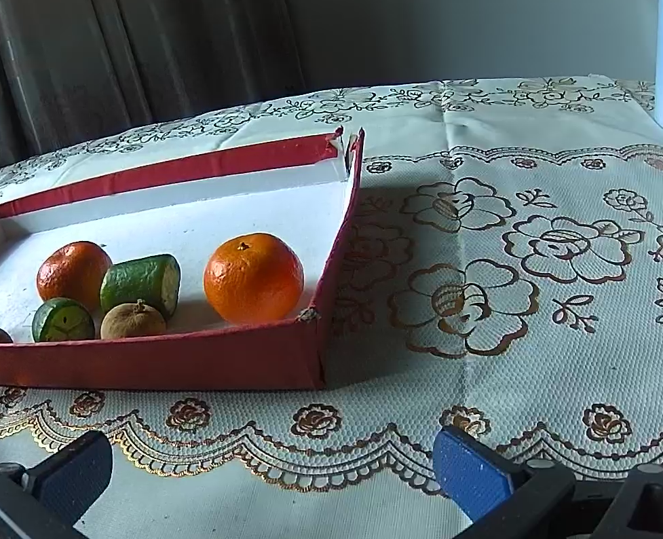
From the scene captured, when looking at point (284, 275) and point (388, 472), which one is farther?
point (284, 275)

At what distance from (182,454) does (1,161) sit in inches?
31.21

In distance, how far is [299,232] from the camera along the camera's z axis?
29.5 centimetres

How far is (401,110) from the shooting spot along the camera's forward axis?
481 mm

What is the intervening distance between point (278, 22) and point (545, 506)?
4.433 feet

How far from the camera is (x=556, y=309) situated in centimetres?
20.7

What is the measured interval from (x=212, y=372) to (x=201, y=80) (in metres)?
1.027

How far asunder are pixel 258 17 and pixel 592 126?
3.467ft

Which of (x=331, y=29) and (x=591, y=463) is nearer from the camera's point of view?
(x=591, y=463)

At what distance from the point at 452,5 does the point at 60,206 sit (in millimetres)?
951

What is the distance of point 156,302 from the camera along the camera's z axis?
227 millimetres

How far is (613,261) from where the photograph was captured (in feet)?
0.748

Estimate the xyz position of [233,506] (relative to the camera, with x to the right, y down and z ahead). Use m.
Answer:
(-0.031, 0.078, 0.152)

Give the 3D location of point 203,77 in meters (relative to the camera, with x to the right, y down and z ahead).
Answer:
(-0.280, -0.445, 1.081)

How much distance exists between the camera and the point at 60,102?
78.3cm

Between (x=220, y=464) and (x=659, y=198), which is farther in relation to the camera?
(x=659, y=198)

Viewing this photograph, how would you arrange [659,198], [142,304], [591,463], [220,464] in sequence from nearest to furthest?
[591,463]
[220,464]
[142,304]
[659,198]

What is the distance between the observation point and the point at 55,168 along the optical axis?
556 millimetres

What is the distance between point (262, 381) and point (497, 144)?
278 mm

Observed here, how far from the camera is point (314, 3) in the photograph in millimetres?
1168

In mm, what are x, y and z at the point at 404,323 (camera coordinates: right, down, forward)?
(32, 23, 216)

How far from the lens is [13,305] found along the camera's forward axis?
11.20 inches

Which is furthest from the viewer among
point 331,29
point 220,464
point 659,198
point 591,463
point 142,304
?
point 331,29
